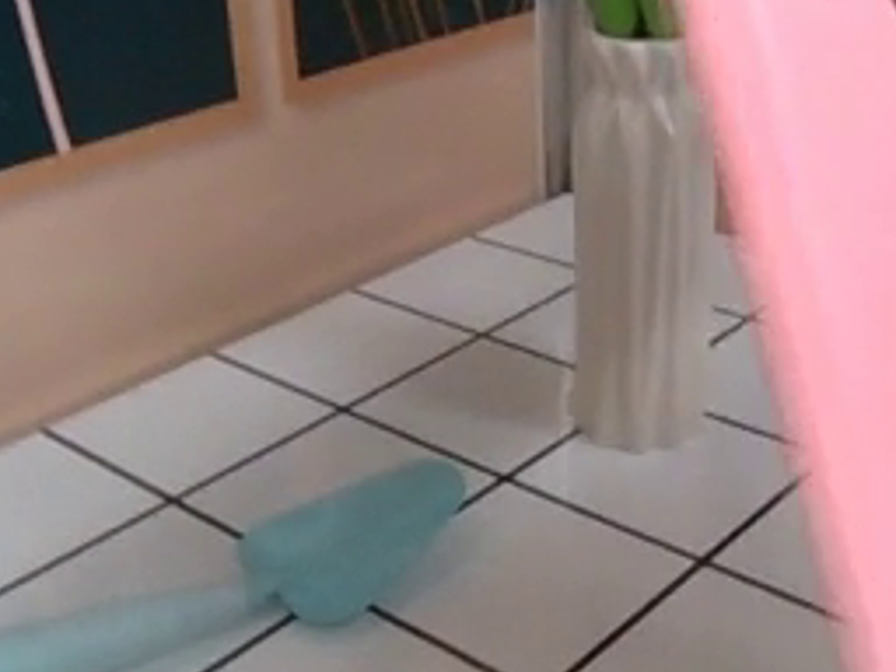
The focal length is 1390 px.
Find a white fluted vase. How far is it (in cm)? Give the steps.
Pixel: (638, 127)
Edge pixels: (577, 239), (710, 241)
Span in pixels = √((710 - 577)² + (241 - 239)²) = 133 px
Actual span ≈ 5.5 cm
Distance = focal length × actual span / span in pixels = 1390 × 5.5 / 133 = 57.5 cm
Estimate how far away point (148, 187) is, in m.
0.703
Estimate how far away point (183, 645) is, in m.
0.495
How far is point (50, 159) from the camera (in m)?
0.657
